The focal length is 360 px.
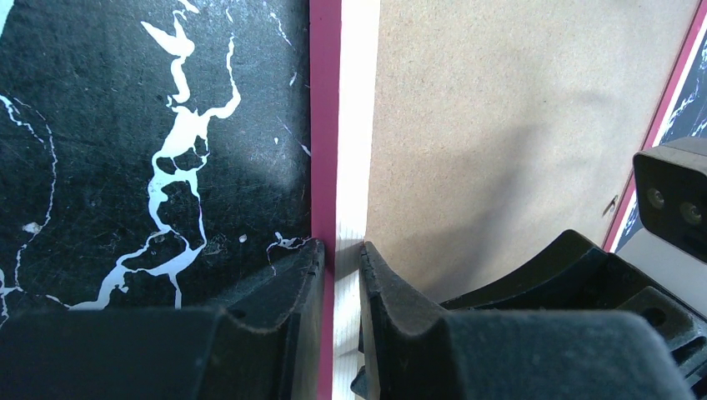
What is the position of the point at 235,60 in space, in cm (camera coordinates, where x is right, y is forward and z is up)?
(-3.5, 11.2, 4.5)

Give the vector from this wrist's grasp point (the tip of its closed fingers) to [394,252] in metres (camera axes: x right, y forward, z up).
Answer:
(0.025, 0.024, -0.006)

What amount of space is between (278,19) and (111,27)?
0.047m

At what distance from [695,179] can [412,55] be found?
12.1 centimetres

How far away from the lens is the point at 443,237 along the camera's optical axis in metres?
0.191

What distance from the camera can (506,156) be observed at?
19.7 cm

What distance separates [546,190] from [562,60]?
0.085m

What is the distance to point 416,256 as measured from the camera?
0.185 meters

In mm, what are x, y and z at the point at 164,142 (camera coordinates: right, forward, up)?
(-55, 109, 19)

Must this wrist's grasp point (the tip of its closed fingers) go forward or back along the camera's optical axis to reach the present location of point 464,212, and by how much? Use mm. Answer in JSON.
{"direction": "forward", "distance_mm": 45}

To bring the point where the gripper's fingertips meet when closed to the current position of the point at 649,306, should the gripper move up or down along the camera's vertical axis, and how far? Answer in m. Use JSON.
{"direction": "down", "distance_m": 0.018}

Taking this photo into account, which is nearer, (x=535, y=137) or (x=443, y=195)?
(x=443, y=195)

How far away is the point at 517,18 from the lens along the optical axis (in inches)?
6.25

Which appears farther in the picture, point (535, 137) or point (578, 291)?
point (535, 137)

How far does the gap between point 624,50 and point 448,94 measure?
0.167 metres

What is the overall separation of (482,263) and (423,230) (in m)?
0.073

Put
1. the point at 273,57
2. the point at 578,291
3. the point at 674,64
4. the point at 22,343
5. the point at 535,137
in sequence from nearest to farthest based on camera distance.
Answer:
the point at 22,343 < the point at 273,57 < the point at 578,291 < the point at 535,137 < the point at 674,64

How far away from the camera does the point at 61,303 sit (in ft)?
0.359

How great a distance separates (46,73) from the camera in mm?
88

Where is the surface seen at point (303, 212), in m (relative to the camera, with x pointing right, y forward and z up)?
(-0.018, 0.148, -0.003)

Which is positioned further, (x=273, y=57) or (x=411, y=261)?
(x=411, y=261)

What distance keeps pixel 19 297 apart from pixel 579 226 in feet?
1.155

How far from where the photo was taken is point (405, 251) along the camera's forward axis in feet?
0.583

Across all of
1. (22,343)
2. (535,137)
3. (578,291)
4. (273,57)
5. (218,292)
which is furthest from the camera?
(535,137)

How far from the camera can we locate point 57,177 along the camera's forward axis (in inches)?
3.82

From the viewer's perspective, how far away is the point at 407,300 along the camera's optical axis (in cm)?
8.4

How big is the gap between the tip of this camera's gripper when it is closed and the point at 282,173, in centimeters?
3.9
